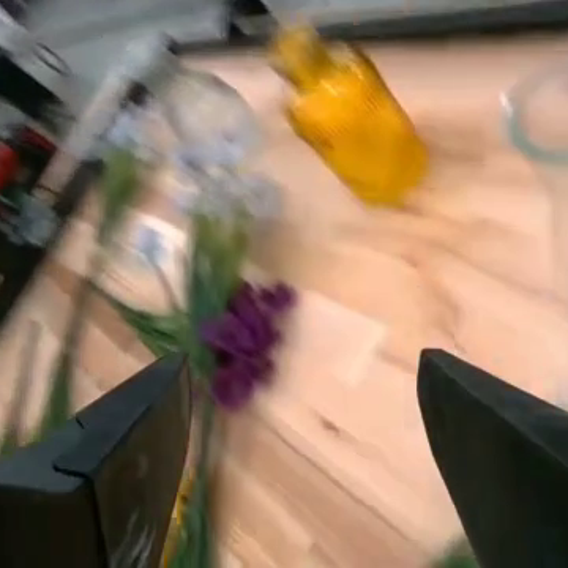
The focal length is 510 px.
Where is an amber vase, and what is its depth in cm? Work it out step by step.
Location: (355, 111)
Opposite edges: (274, 35), (418, 185)
Span in the image = √((418 − 274)² + (185 − 35)²) = 208 px
Actual span ≈ 13.5 cm
Depth = focal length × actual span / span in the image = 510 × 13.5 / 208 = 33.1 cm
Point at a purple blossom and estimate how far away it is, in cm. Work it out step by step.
Location: (245, 338)
Opposite edges: (222, 404), (260, 286)
Span in the image = √((260 − 222)² + (404 − 286)²) = 124 px
Actual span ≈ 9.3 cm
Depth = focal length × actual span / span in the image = 510 × 9.3 / 124 = 38.2 cm
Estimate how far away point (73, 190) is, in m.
0.69
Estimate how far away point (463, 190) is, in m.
0.32
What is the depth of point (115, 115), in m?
0.70
